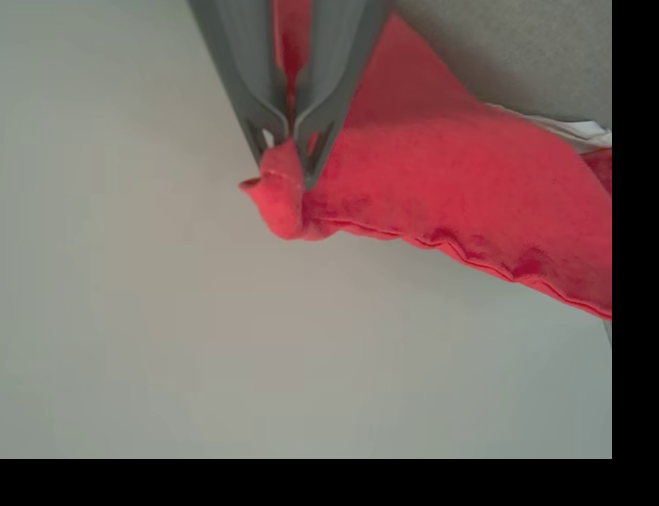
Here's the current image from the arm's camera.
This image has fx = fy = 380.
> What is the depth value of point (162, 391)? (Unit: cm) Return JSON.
{"value_cm": 25.3}
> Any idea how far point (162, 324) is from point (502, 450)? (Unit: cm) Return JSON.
{"value_cm": 35.9}
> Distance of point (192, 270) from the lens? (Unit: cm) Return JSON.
{"value_cm": 30.1}
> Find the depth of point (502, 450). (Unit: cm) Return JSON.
{"value_cm": 38.7}
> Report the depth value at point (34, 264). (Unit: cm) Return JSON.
{"value_cm": 24.6}
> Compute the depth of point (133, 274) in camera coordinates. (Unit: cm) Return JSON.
{"value_cm": 27.6}
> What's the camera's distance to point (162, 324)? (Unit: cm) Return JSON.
{"value_cm": 27.2}
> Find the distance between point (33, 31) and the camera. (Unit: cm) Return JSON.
{"value_cm": 31.8}
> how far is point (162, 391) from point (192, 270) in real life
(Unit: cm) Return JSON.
{"value_cm": 8.9}
